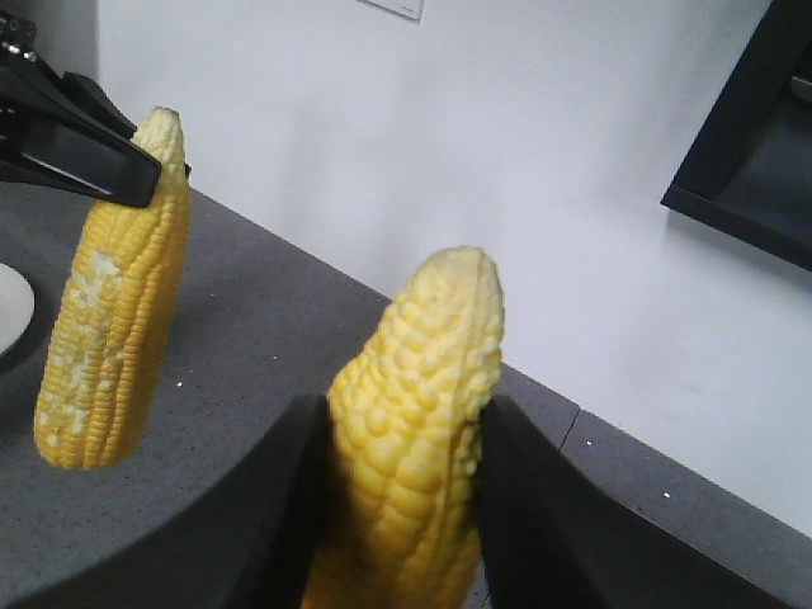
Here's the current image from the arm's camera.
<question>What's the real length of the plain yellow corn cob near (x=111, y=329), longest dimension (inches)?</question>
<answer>The object referred to as the plain yellow corn cob near (x=111, y=329) is roughly 7.0 in long.</answer>
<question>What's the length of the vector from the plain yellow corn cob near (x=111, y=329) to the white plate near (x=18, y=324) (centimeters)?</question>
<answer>A straight line from the plain yellow corn cob near (x=111, y=329) to the white plate near (x=18, y=324) would be 45.7 cm long.</answer>
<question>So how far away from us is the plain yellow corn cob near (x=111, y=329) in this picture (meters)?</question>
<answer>The camera is separated from the plain yellow corn cob near (x=111, y=329) by 0.293 m.</answer>
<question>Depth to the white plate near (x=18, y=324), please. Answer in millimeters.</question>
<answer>Relative to the camera, the white plate near (x=18, y=324) sits at a depth of 663 mm.</answer>
